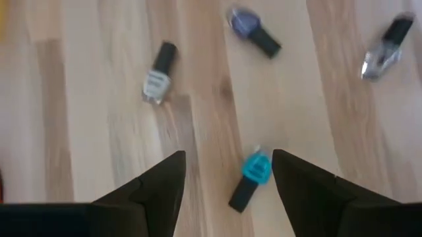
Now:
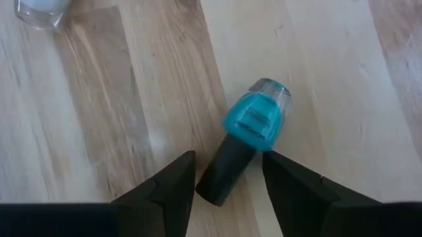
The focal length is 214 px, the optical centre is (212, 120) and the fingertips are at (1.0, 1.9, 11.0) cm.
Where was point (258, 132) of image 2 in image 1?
[259, 175]
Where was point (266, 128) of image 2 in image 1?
[263, 172]
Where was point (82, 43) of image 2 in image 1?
[168, 113]
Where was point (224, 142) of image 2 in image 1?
[241, 179]
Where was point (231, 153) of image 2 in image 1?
[245, 186]
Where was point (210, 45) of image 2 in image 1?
[236, 122]
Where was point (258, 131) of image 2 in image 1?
[259, 174]
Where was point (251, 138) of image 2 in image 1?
[255, 179]
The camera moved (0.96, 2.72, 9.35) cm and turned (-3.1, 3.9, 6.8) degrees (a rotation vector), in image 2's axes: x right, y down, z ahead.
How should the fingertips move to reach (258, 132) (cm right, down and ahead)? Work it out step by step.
Same point in image 1: (259, 175)
Lens distortion: small
With the camera's turn undone = (259, 175) rotated by (3.1, -3.9, -6.8) degrees = (249, 157)
Parallax in y = 157 - 132 = 25 px
Pixels from centre = 157 - 120 = 37 px
Depth = (focal length * move down - pixels from centre * move ahead) / parallax = (214 * 2.72 - 37 * 9.35) / 25 = (582.08 - 345.95) / 25 = 236.13 / 25 = 9.4 cm
Right of the camera = (x - centre x) * depth / focal length = (258 - 212) * 9.4 / 214 = 2.0 cm
Down from the camera = (y - centre y) * depth / focal length = (132 - 120) * 9.4 / 214 = 0.5 cm
From the fingertips = (right, down, depth) - fingertips = (2.0, 0.5, 9.4) - (1.0, 1.9, 11.0) = (1.0, -1.4, -1.6) cm
Would closing now pinch that exact spot? no
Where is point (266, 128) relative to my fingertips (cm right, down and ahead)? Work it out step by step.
Same point in image 1: (263, 172)
Lens distortion: small
With the camera's turn undone = (263, 172) rotated by (3.1, -3.9, -6.8) degrees = (252, 154)
Parallax in y = 154 - 128 = 26 px
Pixels from centre = 154 - 120 = 34 px
Depth = (focal length * move down - pixels from centre * move ahead) / parallax = (214 * 2.72 - 34 * 9.35) / 26 = (582.08 - 317.9) / 26 = 264.18 / 26 = 10.2 cm
Right of the camera = (x - centre x) * depth / focal length = (266 - 212) * 10.2 / 214 = 2.6 cm
Down from the camera = (y - centre y) * depth / focal length = (128 - 120) * 10.2 / 214 = 0.4 cm
From the fingertips = (right, down, depth) - fingertips = (2.6, 0.4, 10.2) - (1.0, 1.9, 11.0) = (1.6, -1.5, -0.8) cm
Would closing now pinch that exact spot? maybe
